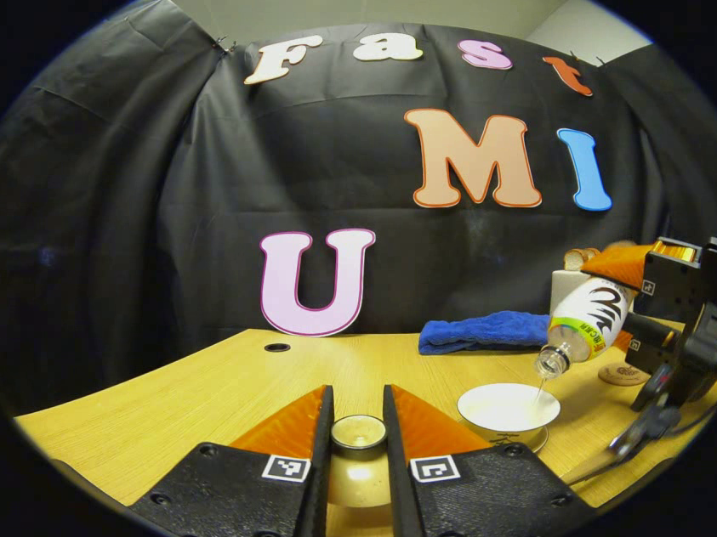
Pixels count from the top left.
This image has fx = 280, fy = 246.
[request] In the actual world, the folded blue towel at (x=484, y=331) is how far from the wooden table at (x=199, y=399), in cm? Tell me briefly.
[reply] approx 47.2 cm
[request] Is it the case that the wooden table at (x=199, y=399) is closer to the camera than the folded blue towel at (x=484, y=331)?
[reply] yes
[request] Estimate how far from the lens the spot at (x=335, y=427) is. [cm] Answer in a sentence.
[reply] It's about 9.4 cm away.
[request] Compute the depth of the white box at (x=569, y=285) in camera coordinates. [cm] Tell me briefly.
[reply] Depth: 47.1 cm.
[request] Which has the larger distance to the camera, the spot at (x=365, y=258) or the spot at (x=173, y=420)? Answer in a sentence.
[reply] The spot at (x=365, y=258) is further.
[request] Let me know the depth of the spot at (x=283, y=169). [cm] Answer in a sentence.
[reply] I'd estimate 70.5 cm.
